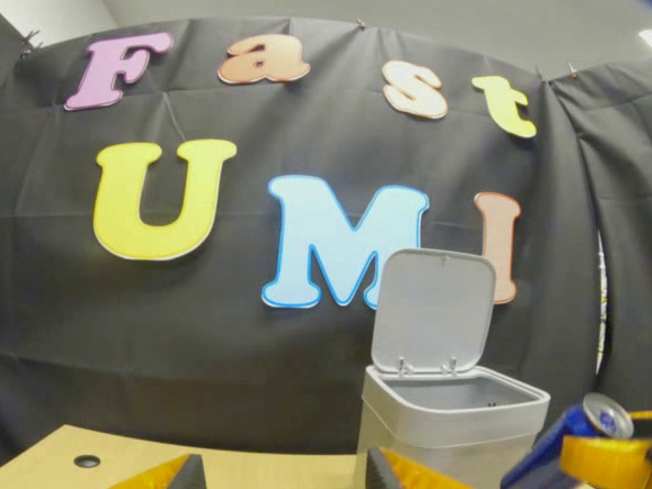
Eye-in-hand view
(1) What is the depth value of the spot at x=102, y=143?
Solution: 78.0 centimetres.
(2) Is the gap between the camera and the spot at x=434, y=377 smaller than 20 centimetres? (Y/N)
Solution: N.
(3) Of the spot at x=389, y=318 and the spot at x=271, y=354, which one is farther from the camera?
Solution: The spot at x=271, y=354.
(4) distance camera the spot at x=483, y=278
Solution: 60.2 centimetres.
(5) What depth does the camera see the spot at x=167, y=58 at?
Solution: 86.9 centimetres.
